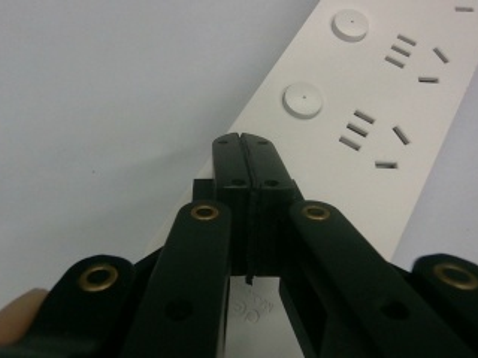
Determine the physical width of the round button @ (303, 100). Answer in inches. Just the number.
0.6

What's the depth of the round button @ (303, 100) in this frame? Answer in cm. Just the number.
12.2

